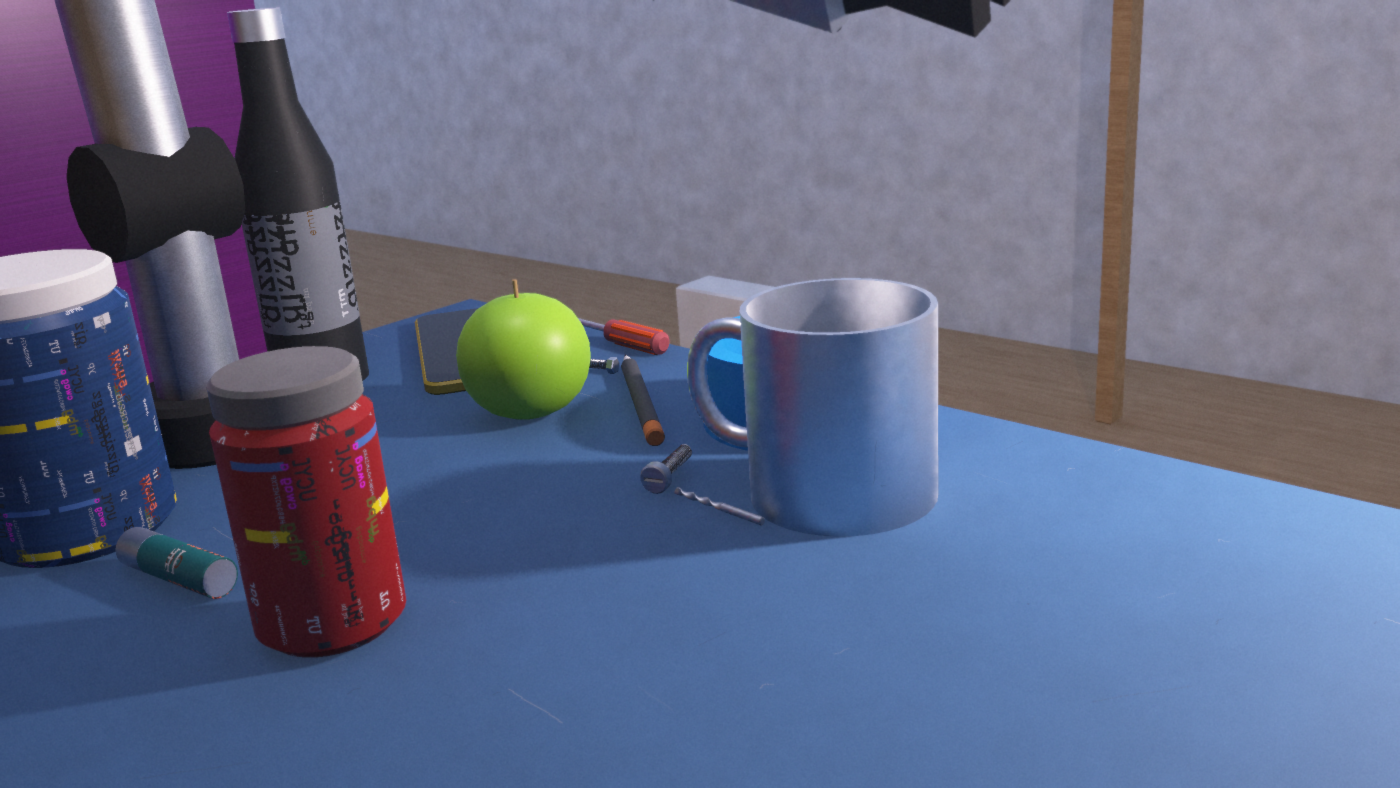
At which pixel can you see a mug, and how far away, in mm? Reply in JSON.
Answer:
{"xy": [833, 403], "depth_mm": 528}

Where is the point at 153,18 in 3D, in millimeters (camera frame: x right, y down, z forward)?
(-280, -192, 635)

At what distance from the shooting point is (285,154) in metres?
0.734

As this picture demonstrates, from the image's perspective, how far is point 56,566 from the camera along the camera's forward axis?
0.576 m

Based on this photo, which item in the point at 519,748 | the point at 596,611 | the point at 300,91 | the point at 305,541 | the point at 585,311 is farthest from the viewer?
the point at 300,91

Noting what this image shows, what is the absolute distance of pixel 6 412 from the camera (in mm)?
543

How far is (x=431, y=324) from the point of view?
2.892ft

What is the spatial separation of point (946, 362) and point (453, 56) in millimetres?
2178

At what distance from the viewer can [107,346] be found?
0.563 m

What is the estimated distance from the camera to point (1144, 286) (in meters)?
2.856

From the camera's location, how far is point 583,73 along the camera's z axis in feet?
12.618

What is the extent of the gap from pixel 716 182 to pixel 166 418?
304.2 cm

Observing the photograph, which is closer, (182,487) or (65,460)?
(65,460)

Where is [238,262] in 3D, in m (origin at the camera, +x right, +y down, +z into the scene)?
(-0.416, -0.118, 1.116)

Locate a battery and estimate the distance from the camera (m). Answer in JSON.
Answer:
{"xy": [177, 562], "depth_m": 0.537}

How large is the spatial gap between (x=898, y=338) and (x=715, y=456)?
0.153m

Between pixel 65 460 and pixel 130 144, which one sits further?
pixel 130 144

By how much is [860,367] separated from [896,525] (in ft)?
0.258

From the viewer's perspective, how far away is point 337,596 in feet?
1.550
